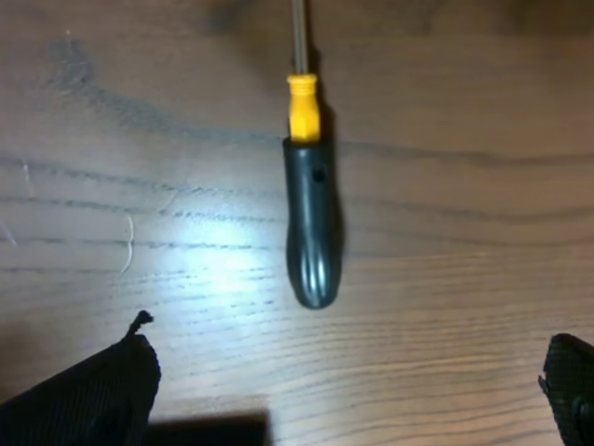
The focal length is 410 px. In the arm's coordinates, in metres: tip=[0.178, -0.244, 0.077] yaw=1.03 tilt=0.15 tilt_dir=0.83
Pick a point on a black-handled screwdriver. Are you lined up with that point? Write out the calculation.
Black-handled screwdriver: at (310, 234)
Spot straight below the gripper: (321, 225)
Error right in the picture ≈ -0.005 m
Error up in the picture ≈ -0.003 m
Picture right, in the arm's axes = (cos(yaw), sin(yaw)) = (cos(1.03), sin(1.03)) = (0.515, 0.857)
Picture up, in the arm's axes = (-sin(yaw), cos(yaw)) = (-0.857, 0.515)
Move = error right × picture right + error up × picture up = -0.005 × (0.515, 0.857) + (-0.003) × (-0.857, 0.515) = (0.000, -0.006) m
Target = tip + move = (0.178, -0.244) + (0.000, -0.006) = (0.178, -0.250) m
Distance to move = √(0.000² + (-0.006)²) = 0.006 m
Lined up (within 0.02 m)? 0.006 < 0.02, so yes
